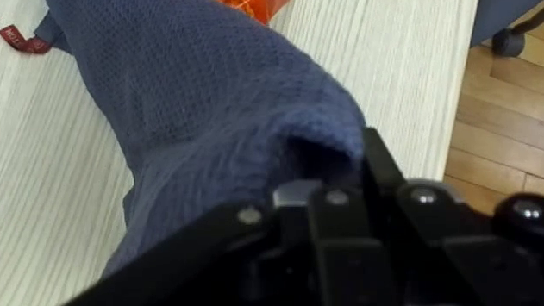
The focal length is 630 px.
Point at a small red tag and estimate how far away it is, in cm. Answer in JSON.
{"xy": [35, 46], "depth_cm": 47.9}
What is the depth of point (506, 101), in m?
1.318
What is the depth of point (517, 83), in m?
1.327
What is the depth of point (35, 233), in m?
0.458
